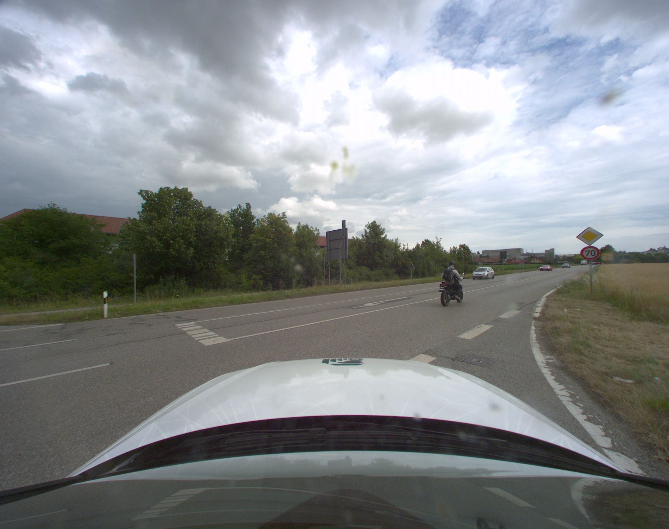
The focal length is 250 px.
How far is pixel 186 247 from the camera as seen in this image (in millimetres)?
17978

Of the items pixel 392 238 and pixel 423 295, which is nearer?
pixel 423 295

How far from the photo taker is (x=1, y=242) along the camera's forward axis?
694 inches

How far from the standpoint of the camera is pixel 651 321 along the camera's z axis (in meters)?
7.21

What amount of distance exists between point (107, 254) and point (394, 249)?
34.2 meters

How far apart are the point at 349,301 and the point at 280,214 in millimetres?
14927

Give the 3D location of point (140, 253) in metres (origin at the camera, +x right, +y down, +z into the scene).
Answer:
(-13.62, -0.64, 17.16)

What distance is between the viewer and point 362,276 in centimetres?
3089

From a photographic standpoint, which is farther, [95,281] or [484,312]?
[95,281]

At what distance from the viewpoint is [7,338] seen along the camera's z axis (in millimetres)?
6671

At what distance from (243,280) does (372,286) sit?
1088 centimetres

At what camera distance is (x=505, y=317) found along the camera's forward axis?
7130mm

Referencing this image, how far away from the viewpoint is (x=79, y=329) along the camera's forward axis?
7601 mm

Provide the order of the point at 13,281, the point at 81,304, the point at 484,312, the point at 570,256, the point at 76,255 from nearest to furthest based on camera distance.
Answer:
1. the point at 484,312
2. the point at 570,256
3. the point at 81,304
4. the point at 13,281
5. the point at 76,255

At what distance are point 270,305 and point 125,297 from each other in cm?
1266

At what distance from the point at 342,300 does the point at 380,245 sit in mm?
22614

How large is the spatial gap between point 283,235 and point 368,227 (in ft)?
49.0

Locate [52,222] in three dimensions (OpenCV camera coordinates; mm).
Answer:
(-21541, -2986, 18822)

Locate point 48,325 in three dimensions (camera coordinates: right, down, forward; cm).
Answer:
(-980, 209, 845)

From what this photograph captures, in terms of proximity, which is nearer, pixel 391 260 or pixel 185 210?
pixel 185 210

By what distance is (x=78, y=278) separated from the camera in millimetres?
18322

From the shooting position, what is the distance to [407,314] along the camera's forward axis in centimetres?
804

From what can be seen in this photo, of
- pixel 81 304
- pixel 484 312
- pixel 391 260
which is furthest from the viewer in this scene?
pixel 391 260
